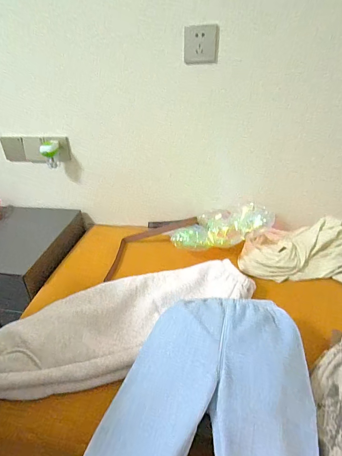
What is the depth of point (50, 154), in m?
0.976
